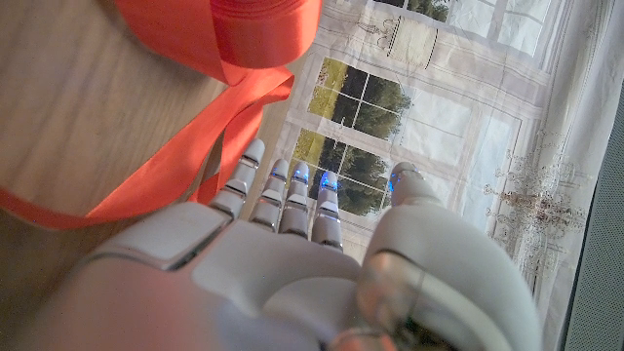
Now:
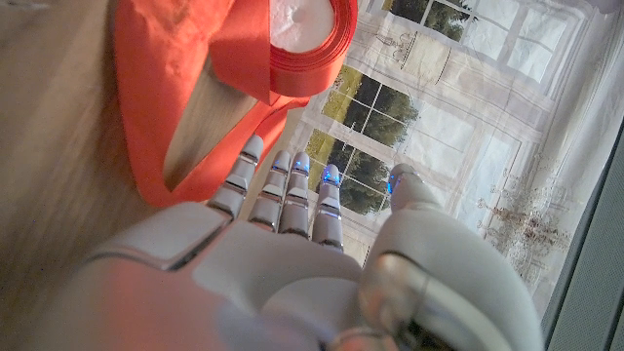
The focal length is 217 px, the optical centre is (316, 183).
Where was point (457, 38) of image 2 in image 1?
[443, 19]
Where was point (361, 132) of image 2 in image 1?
[352, 126]
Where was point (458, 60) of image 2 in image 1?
[447, 42]
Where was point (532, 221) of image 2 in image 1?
[543, 203]
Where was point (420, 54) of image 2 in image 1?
[406, 38]
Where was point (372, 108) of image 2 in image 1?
[362, 100]
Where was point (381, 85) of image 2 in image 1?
[368, 75]
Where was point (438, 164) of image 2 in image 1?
[437, 152]
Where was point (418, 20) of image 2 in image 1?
[400, 5]
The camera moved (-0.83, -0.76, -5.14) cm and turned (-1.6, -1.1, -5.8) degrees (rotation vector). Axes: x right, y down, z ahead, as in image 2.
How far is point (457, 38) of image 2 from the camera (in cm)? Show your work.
Match in image 1: (443, 19)
Lens distortion: small, but non-square pixels can throw off triangulation
Depth ≈ 62.3 cm
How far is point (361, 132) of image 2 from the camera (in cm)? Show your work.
Match in image 1: (352, 126)
Lens distortion: small
Corrected for the turn = (352, 126) rotated by (1.6, 1.1, 5.8) degrees = (363, 123)
Shift in y = 123 - 132 = -9 px, too small to triangulate
Depth ≈ 61.1 cm
